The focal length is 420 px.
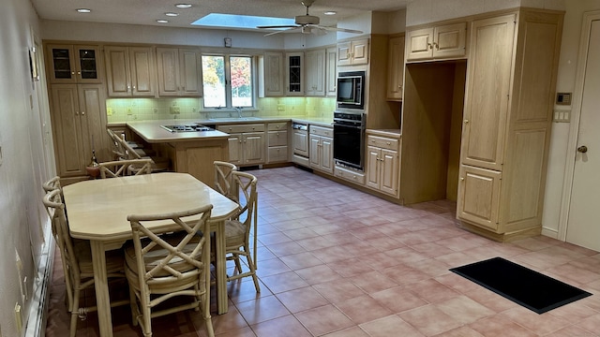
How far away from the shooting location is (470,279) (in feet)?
10.8

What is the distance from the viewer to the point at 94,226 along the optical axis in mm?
2273

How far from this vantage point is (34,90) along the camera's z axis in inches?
166

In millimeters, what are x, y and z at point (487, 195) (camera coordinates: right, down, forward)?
(1830, 260, 4070)

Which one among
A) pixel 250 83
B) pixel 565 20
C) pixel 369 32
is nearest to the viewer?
pixel 565 20

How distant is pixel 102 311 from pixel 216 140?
275cm

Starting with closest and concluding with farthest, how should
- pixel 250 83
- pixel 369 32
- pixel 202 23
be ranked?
pixel 369 32
pixel 202 23
pixel 250 83

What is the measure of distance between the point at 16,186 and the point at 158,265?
104 centimetres

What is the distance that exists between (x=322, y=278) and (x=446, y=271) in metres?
1.04

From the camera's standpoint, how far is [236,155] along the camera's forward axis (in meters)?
7.23

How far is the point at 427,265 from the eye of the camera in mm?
3566

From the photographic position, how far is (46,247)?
3.56 meters

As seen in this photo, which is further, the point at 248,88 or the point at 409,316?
the point at 248,88

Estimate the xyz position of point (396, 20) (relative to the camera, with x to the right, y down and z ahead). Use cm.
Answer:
(126, -194, 546)

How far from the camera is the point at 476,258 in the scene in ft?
12.2

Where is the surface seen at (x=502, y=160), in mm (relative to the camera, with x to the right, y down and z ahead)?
(1892, -74, 3896)

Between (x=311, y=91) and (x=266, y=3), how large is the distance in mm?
2761

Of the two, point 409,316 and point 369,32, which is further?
point 369,32

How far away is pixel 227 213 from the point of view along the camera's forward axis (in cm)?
254

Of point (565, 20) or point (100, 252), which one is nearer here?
point (100, 252)

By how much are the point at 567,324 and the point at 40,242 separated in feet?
13.0

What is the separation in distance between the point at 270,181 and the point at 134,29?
3.20 meters

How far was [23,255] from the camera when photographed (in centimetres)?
249
